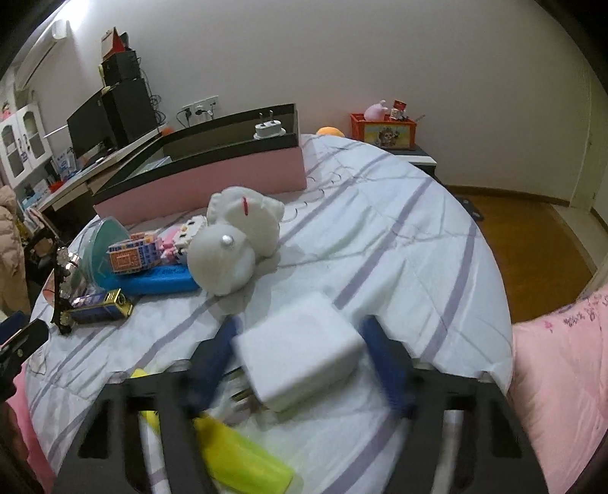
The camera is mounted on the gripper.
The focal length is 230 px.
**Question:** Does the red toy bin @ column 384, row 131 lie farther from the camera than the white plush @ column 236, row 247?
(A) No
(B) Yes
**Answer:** (B) Yes

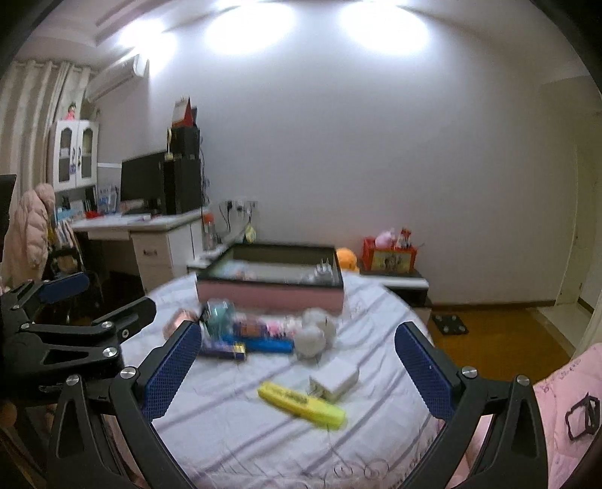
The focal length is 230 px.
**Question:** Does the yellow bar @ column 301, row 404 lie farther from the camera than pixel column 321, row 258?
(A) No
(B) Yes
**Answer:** (A) No

